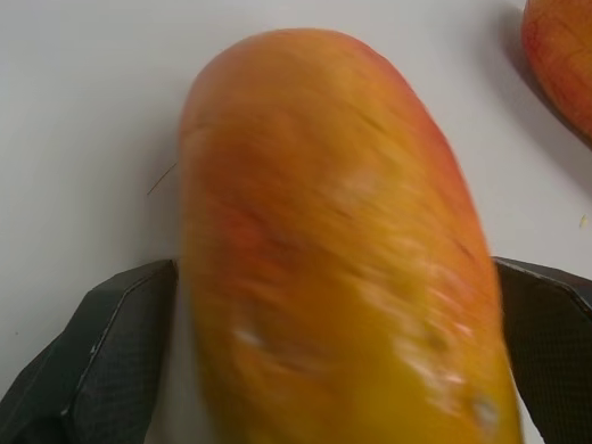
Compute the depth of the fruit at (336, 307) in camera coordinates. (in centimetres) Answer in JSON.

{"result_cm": 5.7}

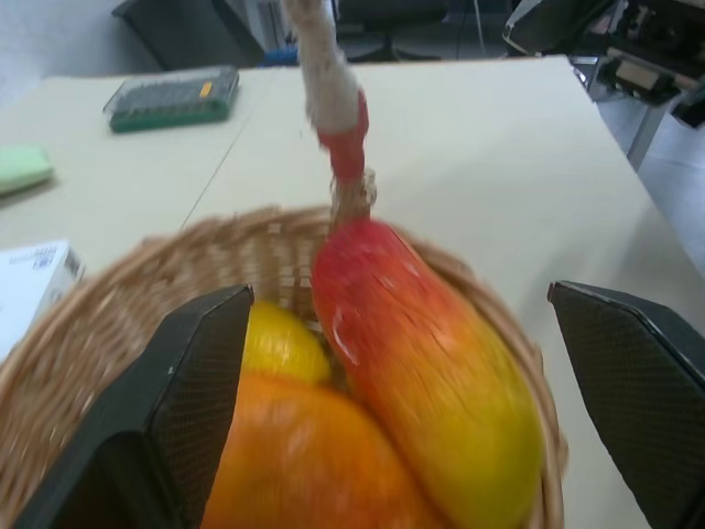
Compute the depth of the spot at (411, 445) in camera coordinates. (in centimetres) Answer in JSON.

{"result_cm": 12.5}

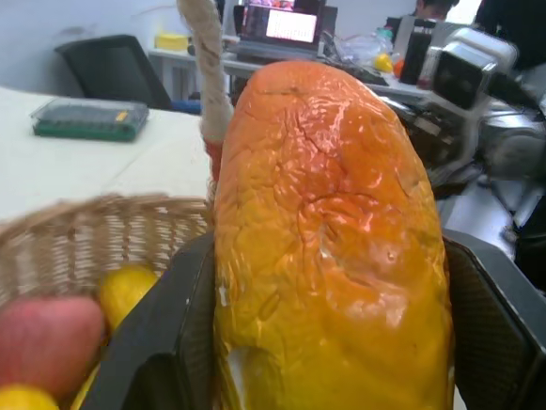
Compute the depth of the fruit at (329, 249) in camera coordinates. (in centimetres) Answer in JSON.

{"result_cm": 6.6}

